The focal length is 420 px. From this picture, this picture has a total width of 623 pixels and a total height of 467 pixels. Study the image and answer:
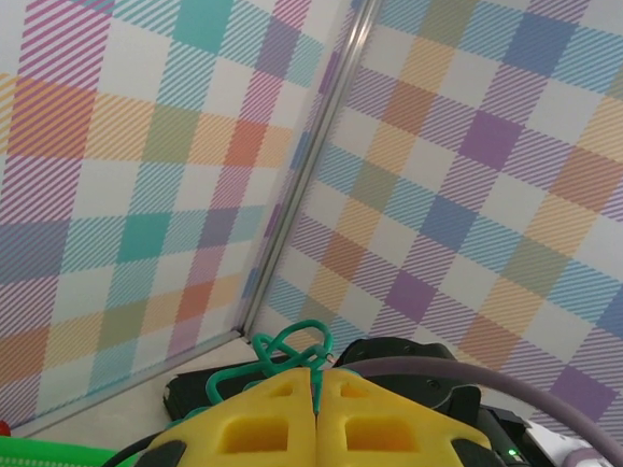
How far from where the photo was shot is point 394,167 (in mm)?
887

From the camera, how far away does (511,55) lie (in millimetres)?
752

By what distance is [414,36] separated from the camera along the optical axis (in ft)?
2.735

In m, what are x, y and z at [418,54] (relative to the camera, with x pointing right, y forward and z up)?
(0.211, 0.836, 0.356)

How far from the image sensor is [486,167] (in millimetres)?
795

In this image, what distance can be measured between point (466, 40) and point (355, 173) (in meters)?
0.334

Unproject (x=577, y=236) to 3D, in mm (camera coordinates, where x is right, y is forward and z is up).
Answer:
(465, 733, -5)

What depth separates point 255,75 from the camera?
72.0 cm

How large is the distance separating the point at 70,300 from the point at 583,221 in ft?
2.784

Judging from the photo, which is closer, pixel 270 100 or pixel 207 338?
pixel 270 100

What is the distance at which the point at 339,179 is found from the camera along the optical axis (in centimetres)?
95.3

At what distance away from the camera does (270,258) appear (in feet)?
3.399

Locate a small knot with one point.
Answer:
[292,347]

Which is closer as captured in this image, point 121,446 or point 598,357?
point 121,446

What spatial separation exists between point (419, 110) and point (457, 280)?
0.350m

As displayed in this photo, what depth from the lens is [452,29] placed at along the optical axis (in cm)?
79.7

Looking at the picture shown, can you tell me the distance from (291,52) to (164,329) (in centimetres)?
59.4

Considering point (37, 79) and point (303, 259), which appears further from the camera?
point (303, 259)
